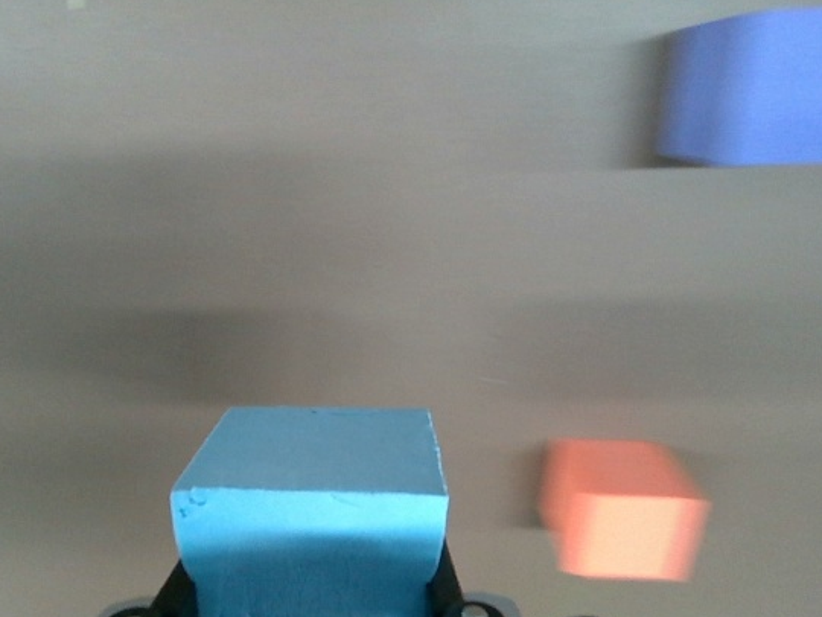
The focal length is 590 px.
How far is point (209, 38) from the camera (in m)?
0.300
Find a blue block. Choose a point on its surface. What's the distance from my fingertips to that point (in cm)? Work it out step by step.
Where the fingertips would meet: pixel (318, 561), depth ≈ 16.4 cm
Blue block: pixel (754, 78), depth ≈ 24.0 cm
Ahead = object depth - fingertip depth = 24.0 - 16.4 = 7.6 cm
Right of the fingertips ≈ 17.4 cm
Down from the fingertips ≈ -17.0 cm
Straight-line distance = sqrt(ahead^2 + right^2 + down^2) = sqrt(7.6^2 + 17.4^2 + (-17.0)^2) = 25.5 cm
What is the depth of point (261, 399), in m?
0.384
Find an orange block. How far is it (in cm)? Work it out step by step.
Position in the image: (621, 508)
Edges: (621, 578), (626, 441)
Apparent size = sqrt((626 - 621)^2 + (578 - 441)^2) = 137 px
True size ≈ 8.4 cm
Distance from the camera = focal length * true size / apparent size = 590 * 8.4 / 137 = 36.2 cm
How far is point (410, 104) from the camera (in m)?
0.308
